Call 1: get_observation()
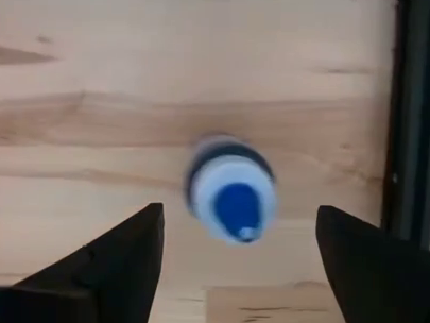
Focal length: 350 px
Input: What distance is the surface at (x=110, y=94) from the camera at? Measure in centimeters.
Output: 20 centimeters
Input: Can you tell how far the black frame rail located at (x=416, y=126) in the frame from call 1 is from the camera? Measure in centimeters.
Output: 19 centimeters
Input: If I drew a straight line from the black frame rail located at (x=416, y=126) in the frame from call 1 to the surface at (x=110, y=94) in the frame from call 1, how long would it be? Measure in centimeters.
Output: 17 centimeters
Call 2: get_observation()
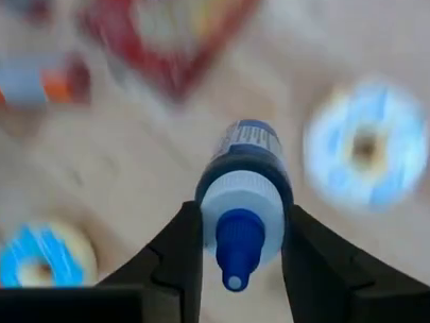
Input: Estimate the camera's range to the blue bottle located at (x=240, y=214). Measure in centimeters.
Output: 10 centimeters
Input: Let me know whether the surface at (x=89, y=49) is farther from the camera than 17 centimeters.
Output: Yes
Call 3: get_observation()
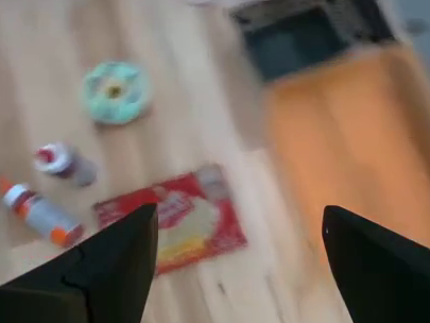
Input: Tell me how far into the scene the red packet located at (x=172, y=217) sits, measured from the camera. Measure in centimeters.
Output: 41 centimeters
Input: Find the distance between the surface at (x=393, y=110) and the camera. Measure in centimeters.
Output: 46 centimeters
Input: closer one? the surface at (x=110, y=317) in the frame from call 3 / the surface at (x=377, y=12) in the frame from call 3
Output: The surface at (x=110, y=317) in the frame from call 3
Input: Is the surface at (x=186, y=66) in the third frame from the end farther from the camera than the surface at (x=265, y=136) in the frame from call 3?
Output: No
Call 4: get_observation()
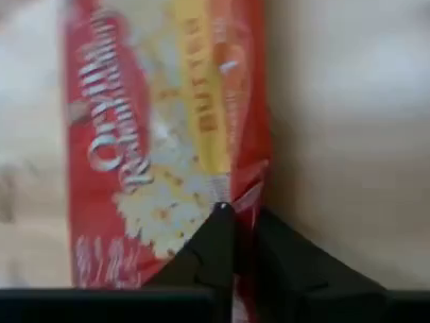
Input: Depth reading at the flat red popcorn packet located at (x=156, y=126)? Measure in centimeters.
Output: 13 centimeters
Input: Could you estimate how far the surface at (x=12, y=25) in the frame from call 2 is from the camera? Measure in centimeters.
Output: 28 centimeters
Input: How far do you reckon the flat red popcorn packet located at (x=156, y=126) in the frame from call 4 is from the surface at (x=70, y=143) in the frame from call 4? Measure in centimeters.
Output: 5 centimeters
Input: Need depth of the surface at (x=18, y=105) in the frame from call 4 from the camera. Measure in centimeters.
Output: 21 centimeters
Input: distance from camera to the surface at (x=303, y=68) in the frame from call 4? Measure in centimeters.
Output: 11 centimeters
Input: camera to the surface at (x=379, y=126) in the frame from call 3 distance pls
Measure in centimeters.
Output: 45 centimeters
